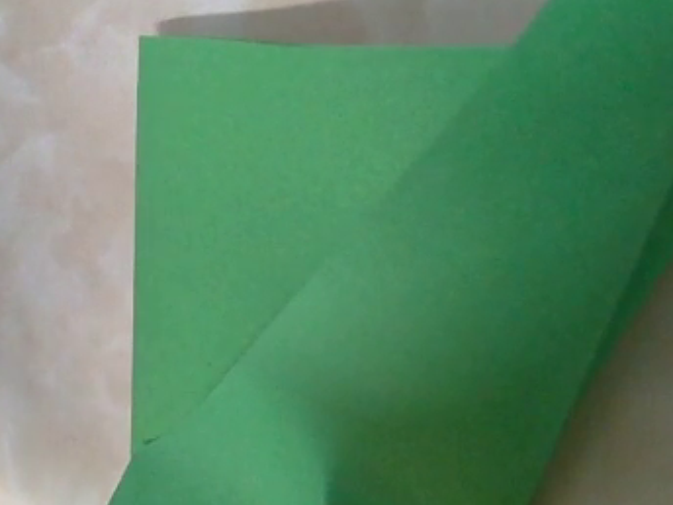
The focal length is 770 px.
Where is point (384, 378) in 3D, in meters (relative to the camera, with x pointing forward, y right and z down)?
(0.083, 0.005, 0.014)

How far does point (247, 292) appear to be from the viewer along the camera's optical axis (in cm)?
9.8

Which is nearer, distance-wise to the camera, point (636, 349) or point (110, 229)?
point (636, 349)

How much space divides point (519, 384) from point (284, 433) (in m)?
0.03

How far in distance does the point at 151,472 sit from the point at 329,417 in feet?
0.14

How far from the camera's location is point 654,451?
0.225 ft

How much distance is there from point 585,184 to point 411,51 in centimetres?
2.3

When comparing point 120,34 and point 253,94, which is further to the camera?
point 120,34

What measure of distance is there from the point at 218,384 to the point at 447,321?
0.128 feet

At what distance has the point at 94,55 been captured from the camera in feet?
0.39

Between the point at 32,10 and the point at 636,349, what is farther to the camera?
the point at 32,10

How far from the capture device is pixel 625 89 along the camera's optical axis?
0.213ft

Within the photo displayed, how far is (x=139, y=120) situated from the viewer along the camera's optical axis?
0.11 m

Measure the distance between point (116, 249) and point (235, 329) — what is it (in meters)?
0.03

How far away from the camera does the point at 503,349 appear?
7.4 centimetres

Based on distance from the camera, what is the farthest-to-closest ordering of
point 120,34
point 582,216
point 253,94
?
point 120,34, point 253,94, point 582,216

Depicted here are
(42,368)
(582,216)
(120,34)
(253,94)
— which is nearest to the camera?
(582,216)

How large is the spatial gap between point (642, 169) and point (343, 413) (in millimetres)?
42

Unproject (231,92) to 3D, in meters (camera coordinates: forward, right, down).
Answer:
(0.096, -0.013, -0.020)

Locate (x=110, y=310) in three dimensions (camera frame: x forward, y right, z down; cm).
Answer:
(12.2, -3.6, 0.9)

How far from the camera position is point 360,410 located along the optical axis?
0.09m

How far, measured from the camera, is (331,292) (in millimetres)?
87

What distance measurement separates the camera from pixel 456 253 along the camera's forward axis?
0.250 ft
